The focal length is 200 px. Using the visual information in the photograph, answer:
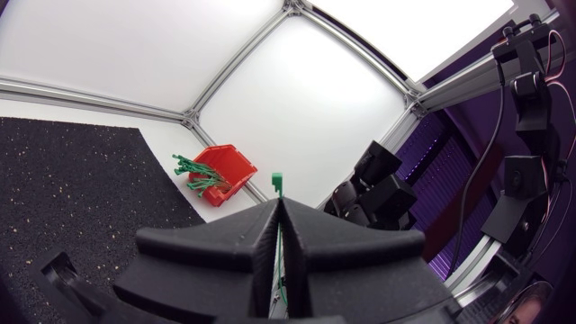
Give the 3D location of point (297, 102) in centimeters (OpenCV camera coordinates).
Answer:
(7.3, -18.2, 81.9)

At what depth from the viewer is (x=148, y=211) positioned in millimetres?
350

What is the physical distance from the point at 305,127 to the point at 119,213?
0.699m

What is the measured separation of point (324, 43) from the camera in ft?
2.602

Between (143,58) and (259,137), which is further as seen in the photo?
(259,137)

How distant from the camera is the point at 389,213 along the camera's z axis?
0.207 m

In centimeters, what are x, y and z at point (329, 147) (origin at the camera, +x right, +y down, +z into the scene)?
(19.9, 0.2, 79.3)

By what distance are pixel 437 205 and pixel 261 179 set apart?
2.523 meters

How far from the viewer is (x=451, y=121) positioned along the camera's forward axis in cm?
201.6

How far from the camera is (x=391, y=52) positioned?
2.032ft

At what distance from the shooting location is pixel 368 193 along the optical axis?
0.228 metres

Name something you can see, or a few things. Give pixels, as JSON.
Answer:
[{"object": "green cable tie", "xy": [277, 184]}]

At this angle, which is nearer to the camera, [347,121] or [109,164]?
[109,164]

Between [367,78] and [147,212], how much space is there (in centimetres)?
86.9

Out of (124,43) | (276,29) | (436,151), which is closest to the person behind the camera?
(124,43)

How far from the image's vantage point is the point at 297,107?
0.820m

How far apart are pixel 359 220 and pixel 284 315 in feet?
1.067

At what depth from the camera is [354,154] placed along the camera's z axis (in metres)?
0.772
